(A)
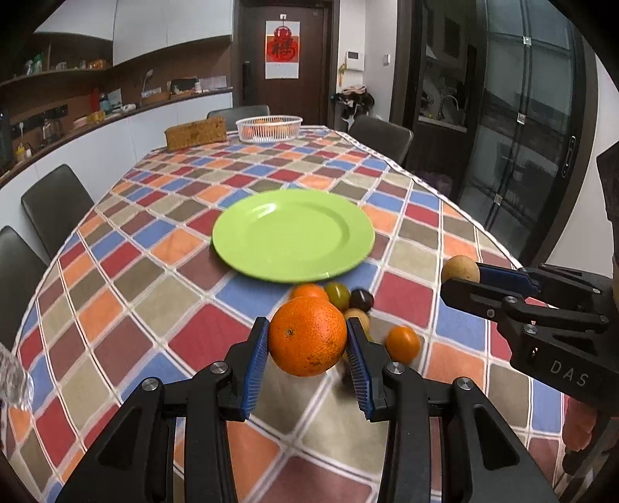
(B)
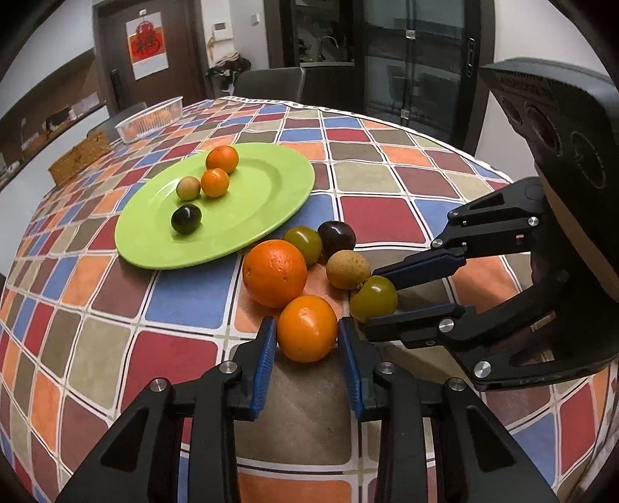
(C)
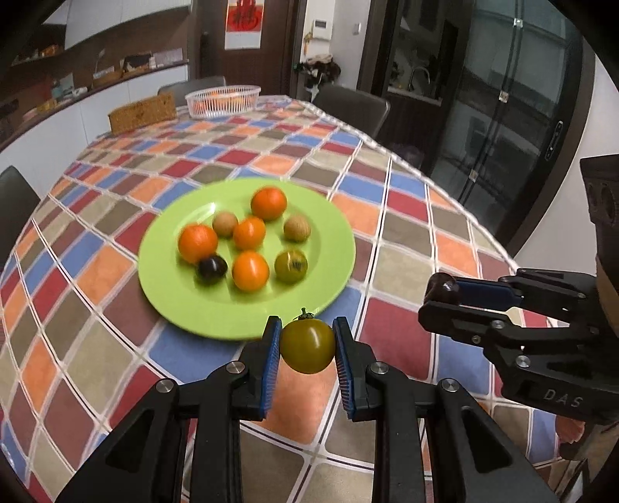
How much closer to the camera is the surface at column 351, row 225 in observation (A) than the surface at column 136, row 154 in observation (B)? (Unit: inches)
3.4 inches
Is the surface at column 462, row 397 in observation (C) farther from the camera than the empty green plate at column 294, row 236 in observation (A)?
no
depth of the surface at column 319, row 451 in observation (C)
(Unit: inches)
approximately 4.9 inches
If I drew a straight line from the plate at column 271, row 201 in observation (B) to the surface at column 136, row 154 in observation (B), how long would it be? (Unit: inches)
approximately 18.9 inches
